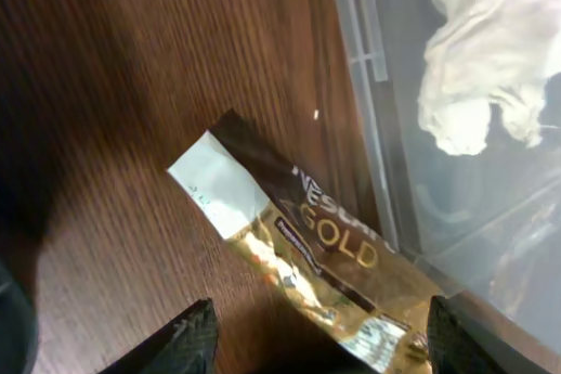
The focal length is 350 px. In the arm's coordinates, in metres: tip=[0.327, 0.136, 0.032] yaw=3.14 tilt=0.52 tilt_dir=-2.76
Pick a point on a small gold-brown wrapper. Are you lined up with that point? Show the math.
Small gold-brown wrapper: at (301, 256)
Where the gripper would land: (300, 291)
Offset right in the picture ≈ 0.001 m
Offset up in the picture ≈ 0.011 m
Picture right, in the arm's axes = (cos(yaw), sin(yaw)) = (cos(3.14), sin(3.14)) = (-1.000, 0.002)
Picture up, in the arm's axes = (-sin(yaw), cos(yaw)) = (-0.002, -1.000)
Move = offset right × picture right + offset up × picture up = 0.001 × (-1.000, 0.002) + 0.011 × (-0.002, -1.000) = (-0.001, -0.011) m
Goal = tip + move = (0.327, 0.136) + (-0.001, -0.011) = (0.326, 0.125) m
Length of the move = √((-0.001)² + (-0.011)²) = 0.011 m
Lined up (within 0.02 m)? 0.011 < 0.02, so yes
